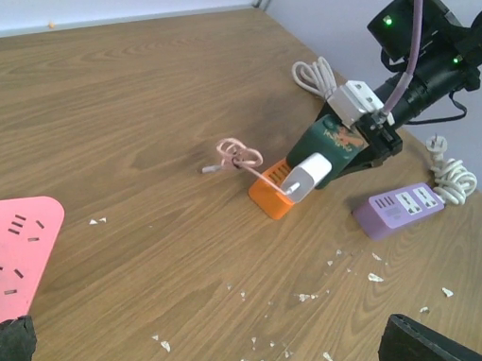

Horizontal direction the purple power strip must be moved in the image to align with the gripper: left.
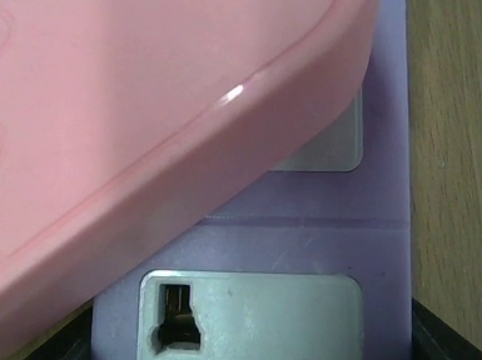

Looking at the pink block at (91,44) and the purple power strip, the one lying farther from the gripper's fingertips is the pink block.
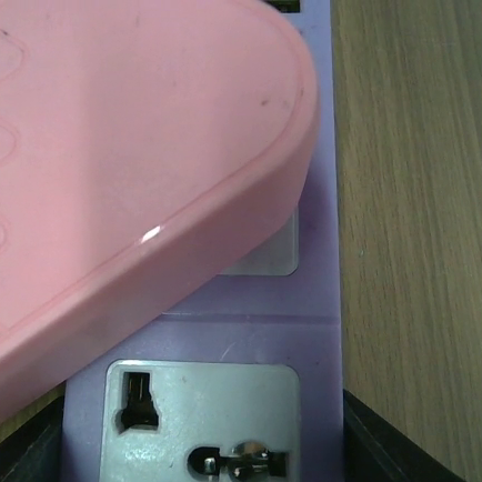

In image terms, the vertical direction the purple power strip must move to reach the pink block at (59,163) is up.
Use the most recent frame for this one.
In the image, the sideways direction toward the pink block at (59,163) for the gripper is left.
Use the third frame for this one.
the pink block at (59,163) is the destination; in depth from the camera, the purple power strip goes closer
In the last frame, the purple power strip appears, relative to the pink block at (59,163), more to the right.
